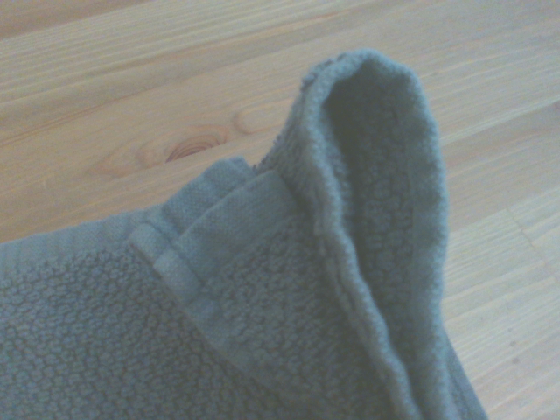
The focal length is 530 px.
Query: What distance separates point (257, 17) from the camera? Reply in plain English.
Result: From the lens, point (257, 17) is about 32.5 cm away.
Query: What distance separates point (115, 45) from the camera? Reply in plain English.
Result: From the lens, point (115, 45) is about 30.2 cm away.
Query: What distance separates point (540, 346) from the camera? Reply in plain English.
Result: From the lens, point (540, 346) is about 25.9 cm away.
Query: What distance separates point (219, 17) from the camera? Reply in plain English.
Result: From the lens, point (219, 17) is about 32.1 cm away.
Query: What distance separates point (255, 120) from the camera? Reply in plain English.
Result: From the lens, point (255, 120) is about 29.3 cm away.
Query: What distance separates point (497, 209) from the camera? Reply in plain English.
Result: From the lens, point (497, 209) is about 28.9 cm away.
